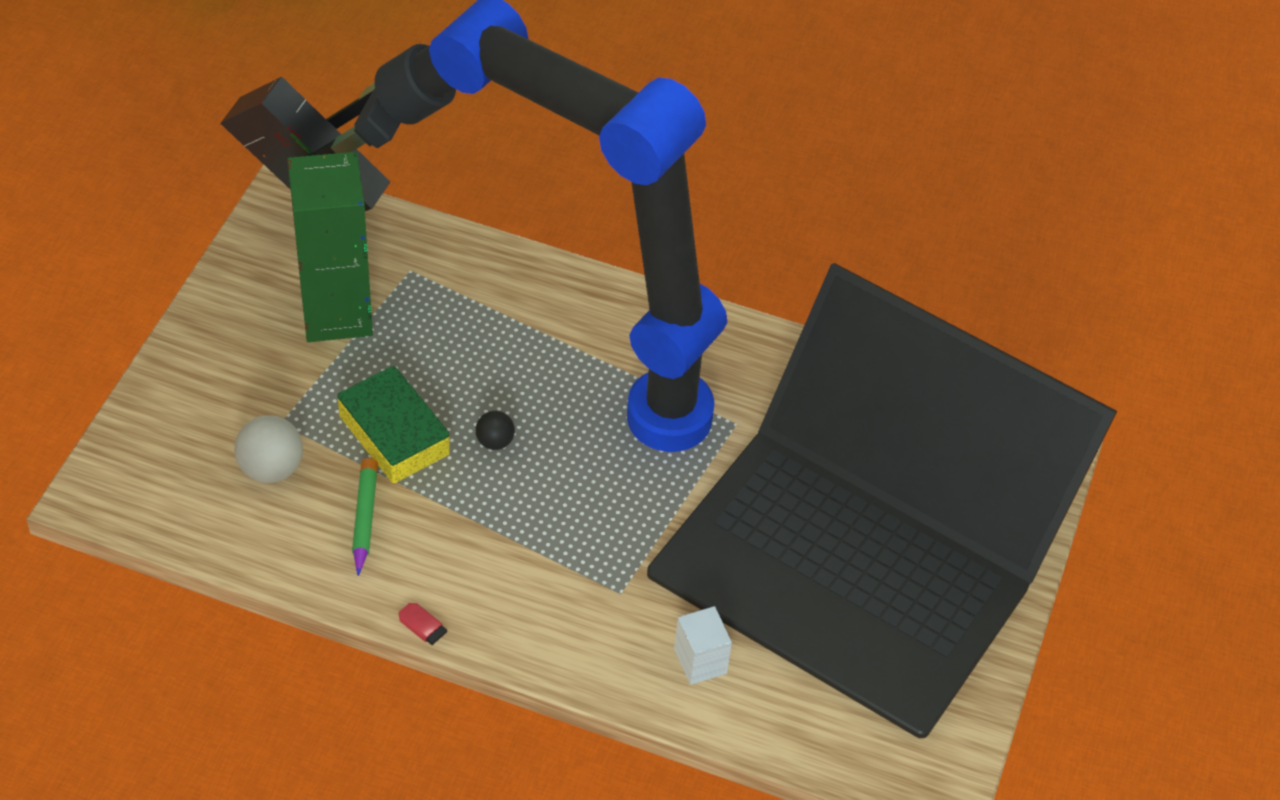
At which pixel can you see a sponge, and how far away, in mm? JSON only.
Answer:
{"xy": [393, 424], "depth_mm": 2243}

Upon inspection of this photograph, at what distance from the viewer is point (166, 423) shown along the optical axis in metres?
2.275

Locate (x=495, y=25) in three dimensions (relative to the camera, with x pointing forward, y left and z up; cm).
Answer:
(218.2, 14.0, 36.2)

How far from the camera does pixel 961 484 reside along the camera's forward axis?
2.207 m

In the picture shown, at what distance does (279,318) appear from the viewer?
7.766 ft

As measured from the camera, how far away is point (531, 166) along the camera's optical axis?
11.399 feet

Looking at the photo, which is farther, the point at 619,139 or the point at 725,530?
the point at 725,530

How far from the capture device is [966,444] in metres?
2.197

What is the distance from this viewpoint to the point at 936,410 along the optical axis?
7.232 ft

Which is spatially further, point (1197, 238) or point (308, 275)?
point (1197, 238)

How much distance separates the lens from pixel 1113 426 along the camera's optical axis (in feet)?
10.561

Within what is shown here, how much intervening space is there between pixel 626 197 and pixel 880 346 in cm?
127.9

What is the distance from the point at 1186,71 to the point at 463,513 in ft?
6.284

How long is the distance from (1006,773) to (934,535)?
0.746m

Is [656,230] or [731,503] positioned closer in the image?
[656,230]

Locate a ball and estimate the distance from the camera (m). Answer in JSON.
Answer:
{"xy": [495, 430], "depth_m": 2.246}

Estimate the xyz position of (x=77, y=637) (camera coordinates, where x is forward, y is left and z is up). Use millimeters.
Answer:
(2918, 726, -307)

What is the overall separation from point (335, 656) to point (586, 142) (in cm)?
99.1

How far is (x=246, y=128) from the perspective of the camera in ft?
7.730
